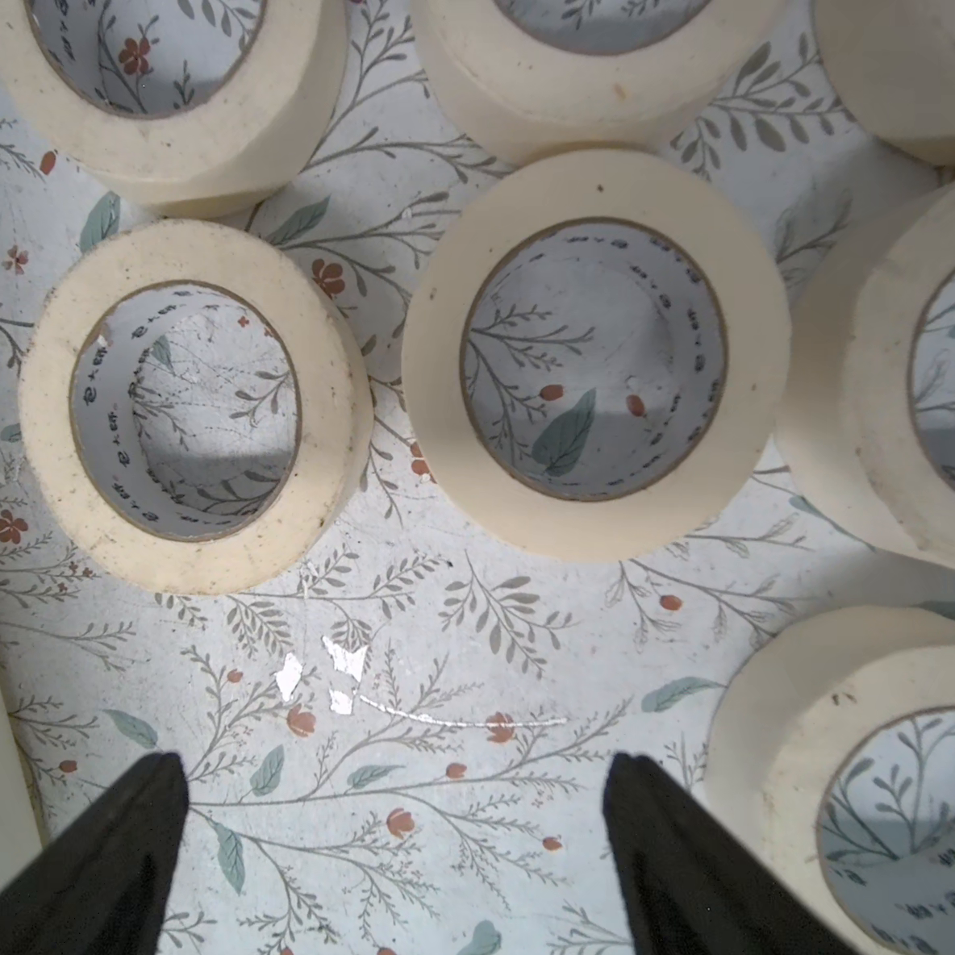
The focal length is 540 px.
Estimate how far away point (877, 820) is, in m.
0.211
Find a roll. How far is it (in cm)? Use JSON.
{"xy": [185, 327], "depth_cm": 21.6}
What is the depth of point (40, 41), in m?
0.176
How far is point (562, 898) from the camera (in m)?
0.224
